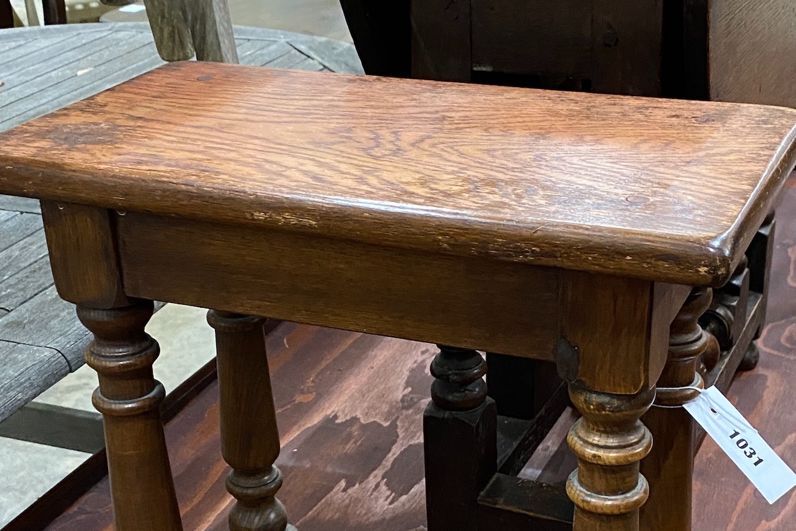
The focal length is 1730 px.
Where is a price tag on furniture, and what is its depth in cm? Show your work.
Position in the image: (741, 443)
Edge pixels: (696, 394), (787, 493)
Size in the image = √((787 − 696)² + (493 − 394)²) = 134 px
Real size ≈ 8.0 cm
Distance from the camera = focal length × real size ÷ size in the image = 1730 × 8.0 ÷ 134 = 103.3 cm
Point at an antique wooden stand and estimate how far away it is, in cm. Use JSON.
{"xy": [444, 282], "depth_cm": 92.9}
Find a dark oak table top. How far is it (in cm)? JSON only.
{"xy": [415, 164], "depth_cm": 95.7}
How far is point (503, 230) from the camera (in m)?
0.875
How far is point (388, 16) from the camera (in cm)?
136.8
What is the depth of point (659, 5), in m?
1.244
